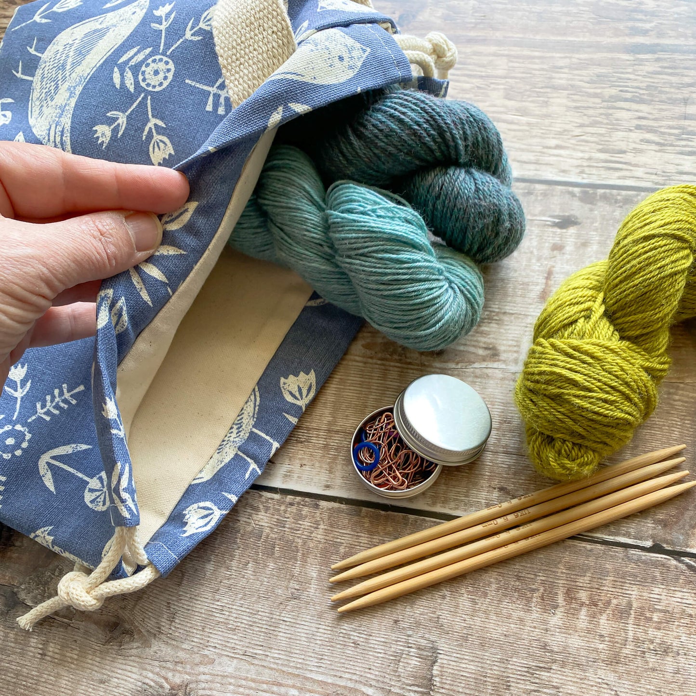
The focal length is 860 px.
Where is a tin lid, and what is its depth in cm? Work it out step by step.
Location: (442, 420)
Endpoints: (401, 392), (484, 446)
Span in the image = √((484 - 401)² + (446 - 392)²) = 99 px
Real span ≈ 5.2 cm
Distance from the camera = focal length · real span / span in the image = 860 · 5.2 / 99 = 45.2 cm
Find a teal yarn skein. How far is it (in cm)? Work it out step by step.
Location: (361, 252)
Endpoints: (256, 187), (475, 323)
Span in the image = √((475 - 256)² + (323 - 187)²) = 258 px
Real span ≈ 13.5 cm
Distance from the camera = focal length · real span / span in the image = 860 · 13.5 / 258 = 45.0 cm
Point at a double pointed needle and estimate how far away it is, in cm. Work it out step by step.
Location: (506, 506)
Endpoints: (331, 567), (685, 445)
Span in the image = √((685 - 331)² + (567 - 445)²) = 374 px
Real span ≈ 19.9 cm
Distance from the camera = focal length · real span / span in the image = 860 · 19.9 / 374 = 45.8 cm
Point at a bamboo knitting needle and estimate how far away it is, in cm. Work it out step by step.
Location: (509, 535)
Endpoints: (331, 599), (688, 471)
Span in the image = √((688 - 331)² + (599 - 471)²) = 379 px
Real span ≈ 19.8 cm
Distance from the camera = focal length · real span / span in the image = 860 · 19.8 / 379 = 44.9 cm
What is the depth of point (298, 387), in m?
0.484
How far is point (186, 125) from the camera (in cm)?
43.7
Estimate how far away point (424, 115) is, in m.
0.447
